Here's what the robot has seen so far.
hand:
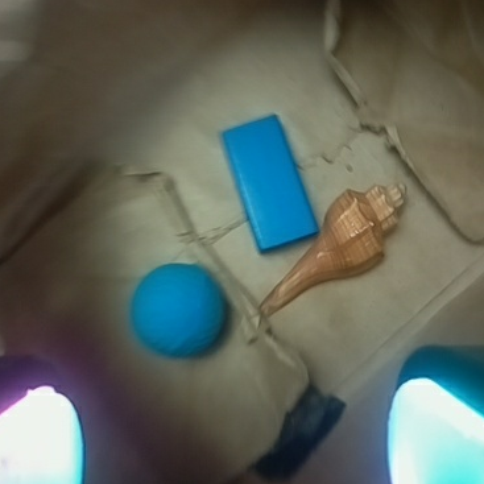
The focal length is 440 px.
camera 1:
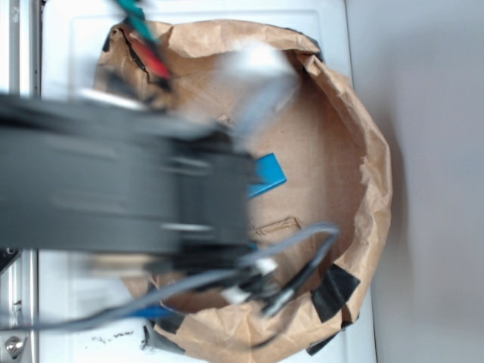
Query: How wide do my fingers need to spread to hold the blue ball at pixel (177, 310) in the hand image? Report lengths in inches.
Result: 1.8 inches
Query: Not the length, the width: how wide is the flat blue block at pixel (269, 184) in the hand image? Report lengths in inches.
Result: 1.2 inches
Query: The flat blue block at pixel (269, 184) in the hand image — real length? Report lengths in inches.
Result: 2.4 inches
